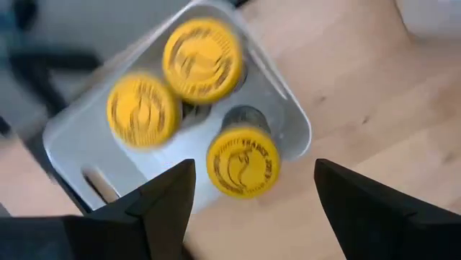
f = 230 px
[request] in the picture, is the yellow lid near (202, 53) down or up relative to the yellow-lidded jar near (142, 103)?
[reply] up
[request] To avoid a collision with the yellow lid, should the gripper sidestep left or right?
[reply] right
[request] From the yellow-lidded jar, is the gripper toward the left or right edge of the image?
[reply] right
